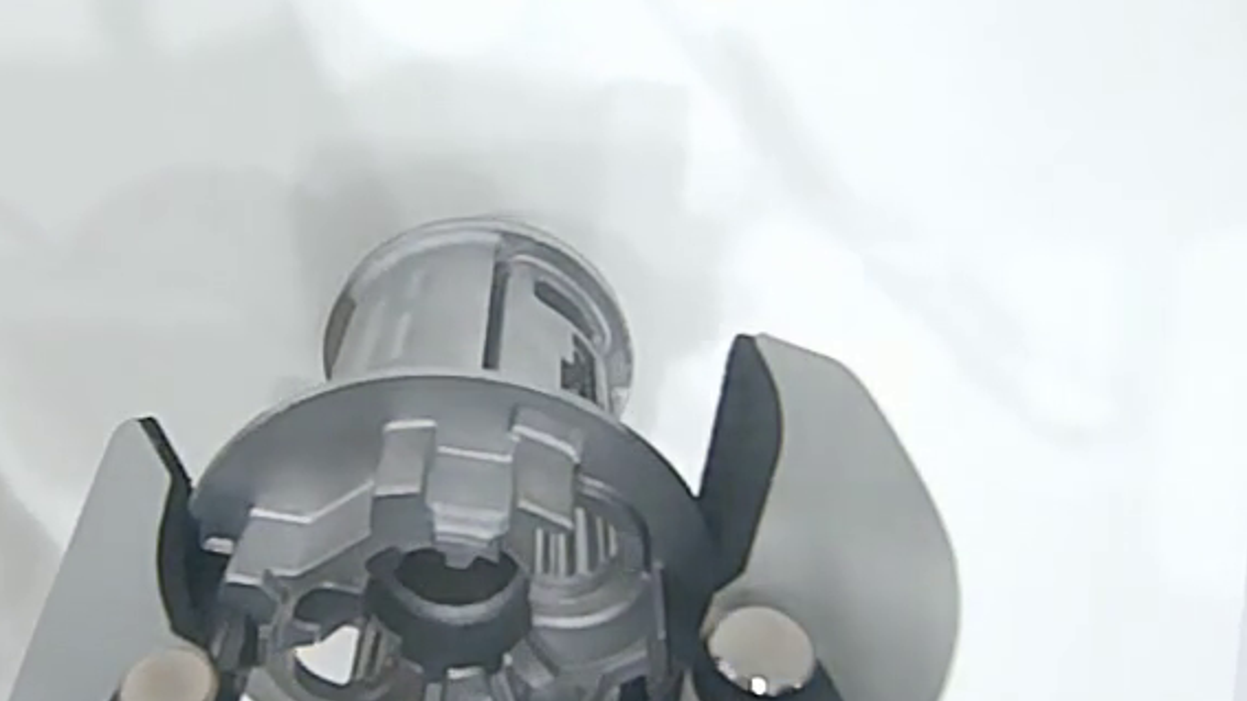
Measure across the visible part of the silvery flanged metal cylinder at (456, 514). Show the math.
Physical size: about 4.4 cm
Endpoints: (220, 605), (645, 443)
Size in the image = sqrt((645 - 220)^2 + (605 - 443)^2) = 455 px
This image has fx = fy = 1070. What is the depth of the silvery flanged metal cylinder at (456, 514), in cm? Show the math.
Depth = focal length * physical size / size in the image = 1070 * 4.4 / 455 = 10.3 cm
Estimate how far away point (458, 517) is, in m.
0.097
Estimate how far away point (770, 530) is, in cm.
9.3
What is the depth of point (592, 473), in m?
0.103
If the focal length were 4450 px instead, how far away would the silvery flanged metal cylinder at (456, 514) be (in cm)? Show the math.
Depth = focal length * physical size / size in the image = 4450 * 4.4 / 455 = 43.0 cm
